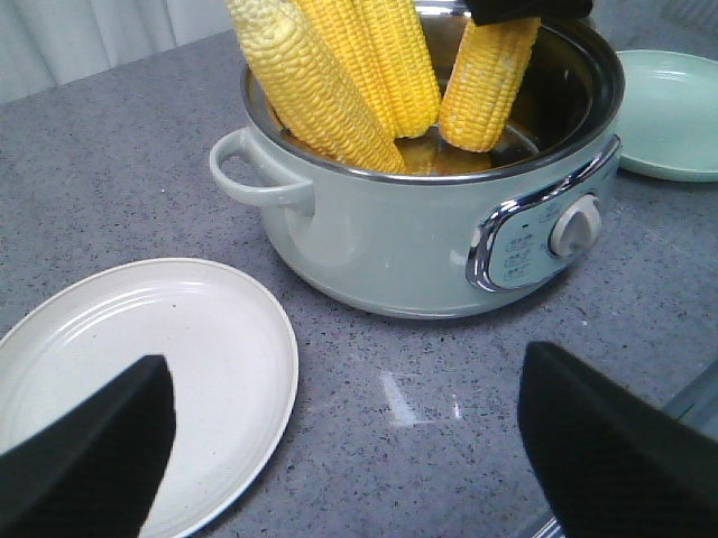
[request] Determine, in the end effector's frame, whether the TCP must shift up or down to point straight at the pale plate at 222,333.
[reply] Down
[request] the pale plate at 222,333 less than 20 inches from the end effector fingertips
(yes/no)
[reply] Yes
